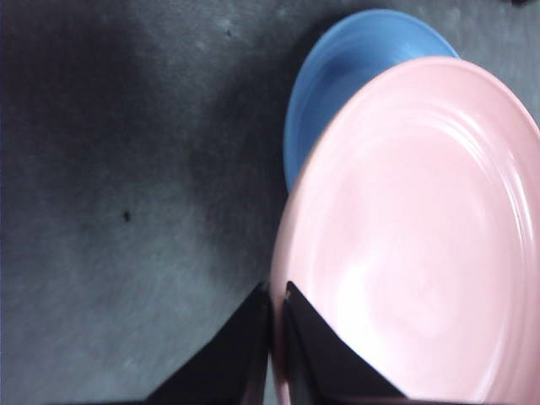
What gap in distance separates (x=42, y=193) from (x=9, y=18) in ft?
0.269

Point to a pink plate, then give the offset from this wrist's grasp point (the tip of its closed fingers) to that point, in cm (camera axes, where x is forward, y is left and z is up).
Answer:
[423, 228], offset (5.4, -6.7, 1.8)

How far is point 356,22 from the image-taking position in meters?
0.259

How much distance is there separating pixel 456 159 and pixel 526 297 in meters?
0.092

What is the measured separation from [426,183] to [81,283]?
0.172m

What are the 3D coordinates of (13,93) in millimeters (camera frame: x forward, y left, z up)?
(174, 120, 50)

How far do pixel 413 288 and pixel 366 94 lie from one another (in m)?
0.089

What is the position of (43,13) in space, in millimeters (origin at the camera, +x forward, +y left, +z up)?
(182, 111, 90)

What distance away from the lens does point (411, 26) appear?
276mm

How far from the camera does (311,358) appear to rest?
0.259 ft

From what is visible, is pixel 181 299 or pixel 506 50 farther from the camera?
pixel 506 50

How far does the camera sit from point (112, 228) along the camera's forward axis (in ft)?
0.633

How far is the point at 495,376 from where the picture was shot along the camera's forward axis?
199 mm

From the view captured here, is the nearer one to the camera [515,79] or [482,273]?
[482,273]

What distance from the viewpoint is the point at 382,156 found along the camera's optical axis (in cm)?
16.4

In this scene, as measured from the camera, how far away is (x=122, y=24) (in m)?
0.199

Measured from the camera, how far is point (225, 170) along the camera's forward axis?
0.225 m

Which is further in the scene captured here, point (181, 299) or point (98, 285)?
point (181, 299)

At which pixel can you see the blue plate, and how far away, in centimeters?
[354,76], 27.3 centimeters
